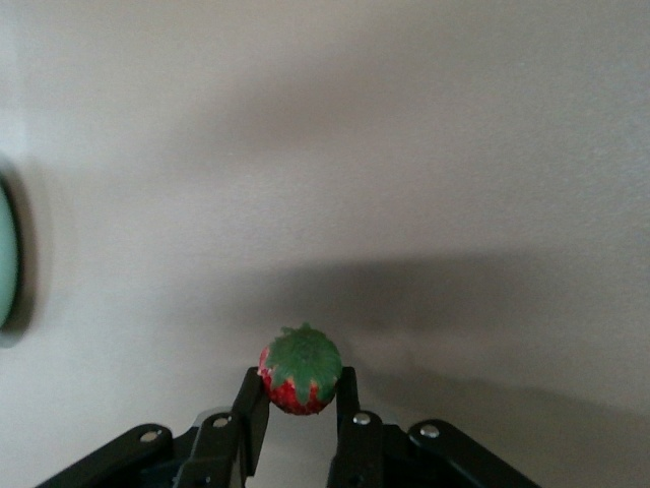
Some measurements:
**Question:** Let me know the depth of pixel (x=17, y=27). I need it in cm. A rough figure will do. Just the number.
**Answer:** 32

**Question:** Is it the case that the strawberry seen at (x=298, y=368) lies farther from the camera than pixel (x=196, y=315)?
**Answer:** Nope.

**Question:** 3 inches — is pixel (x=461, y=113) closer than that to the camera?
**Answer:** Nope.

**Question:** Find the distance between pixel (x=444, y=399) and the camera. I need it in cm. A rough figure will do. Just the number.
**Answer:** 16

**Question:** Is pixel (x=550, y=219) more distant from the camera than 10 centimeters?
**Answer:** Yep.

